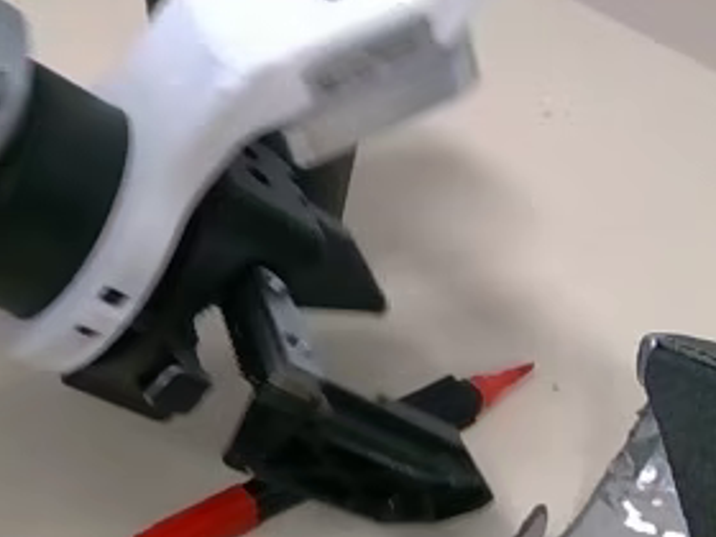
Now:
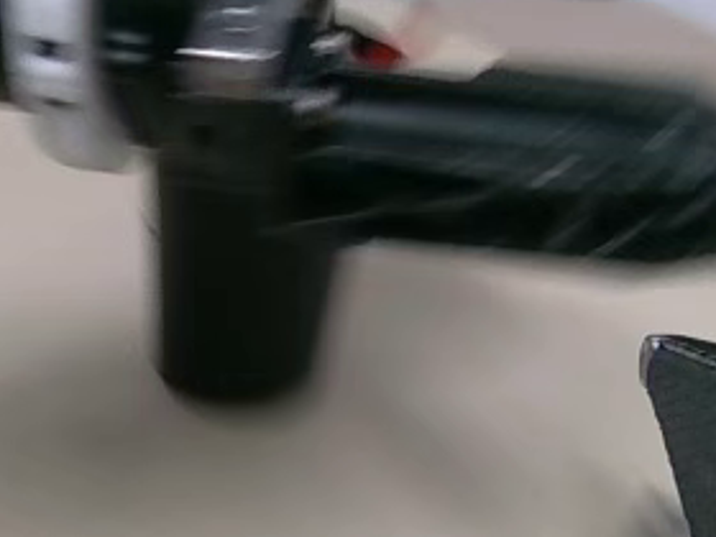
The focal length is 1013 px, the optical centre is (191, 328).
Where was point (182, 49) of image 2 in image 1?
moved
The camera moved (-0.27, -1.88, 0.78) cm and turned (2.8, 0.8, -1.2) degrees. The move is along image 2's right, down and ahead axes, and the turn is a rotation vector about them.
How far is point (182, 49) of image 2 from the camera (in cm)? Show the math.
Same point in image 1: it moved, so can't triangulate
Depth by eye: about 14.4 cm
